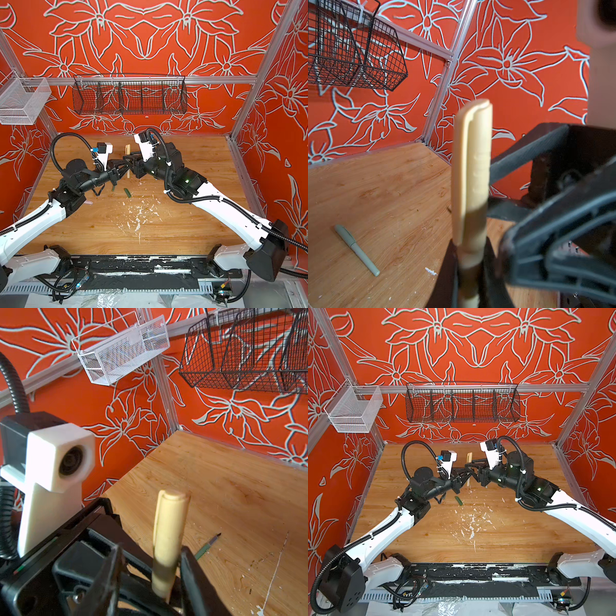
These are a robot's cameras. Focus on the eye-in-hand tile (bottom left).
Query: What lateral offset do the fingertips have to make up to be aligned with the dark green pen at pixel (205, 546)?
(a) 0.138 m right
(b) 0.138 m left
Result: a
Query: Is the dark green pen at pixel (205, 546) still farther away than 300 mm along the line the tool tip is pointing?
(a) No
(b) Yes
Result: a
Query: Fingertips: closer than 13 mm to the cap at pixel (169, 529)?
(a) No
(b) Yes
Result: a
